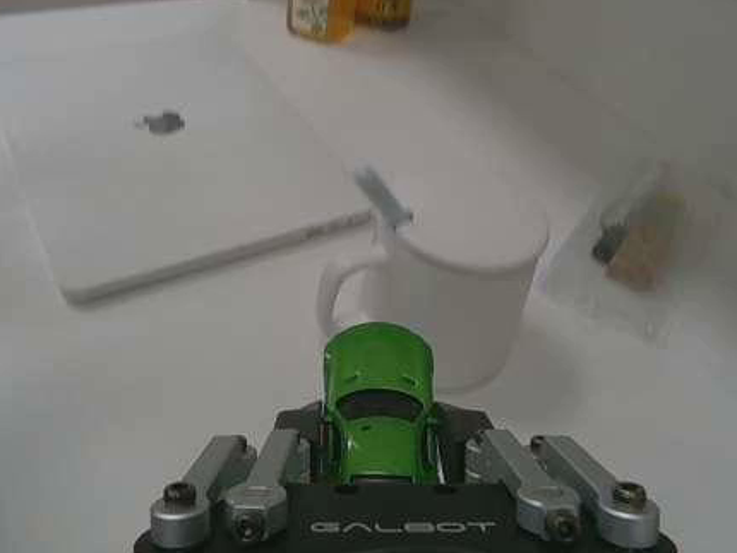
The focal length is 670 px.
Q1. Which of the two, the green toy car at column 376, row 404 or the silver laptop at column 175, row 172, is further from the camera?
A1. The silver laptop is the more distant one.

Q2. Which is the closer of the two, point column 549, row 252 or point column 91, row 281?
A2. Pretty sure it's point column 91, row 281.

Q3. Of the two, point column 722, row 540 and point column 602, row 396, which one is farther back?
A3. It would be point column 602, row 396.

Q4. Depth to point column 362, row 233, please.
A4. About 0.472 meters from the camera.

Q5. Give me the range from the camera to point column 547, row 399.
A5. About 0.388 meters from the camera.

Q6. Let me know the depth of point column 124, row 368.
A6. The camera is 0.365 meters from point column 124, row 368.

